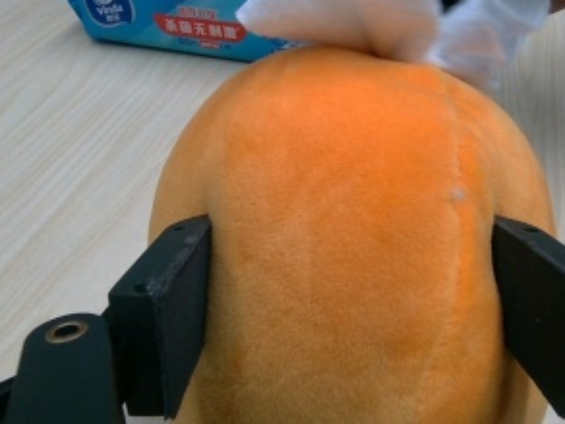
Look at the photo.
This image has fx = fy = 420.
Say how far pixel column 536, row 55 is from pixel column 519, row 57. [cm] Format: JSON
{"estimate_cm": 1.4}
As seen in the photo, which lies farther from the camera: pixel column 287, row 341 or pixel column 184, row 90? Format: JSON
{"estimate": "pixel column 184, row 90"}
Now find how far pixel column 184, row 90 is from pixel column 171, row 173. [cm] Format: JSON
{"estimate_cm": 17.5}
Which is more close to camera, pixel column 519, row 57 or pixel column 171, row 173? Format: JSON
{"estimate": "pixel column 171, row 173"}
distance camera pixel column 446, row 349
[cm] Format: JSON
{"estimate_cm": 7.2}
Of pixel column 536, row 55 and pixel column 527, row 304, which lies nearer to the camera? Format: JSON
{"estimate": "pixel column 527, row 304"}
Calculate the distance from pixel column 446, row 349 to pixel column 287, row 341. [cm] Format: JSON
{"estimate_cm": 2.8}
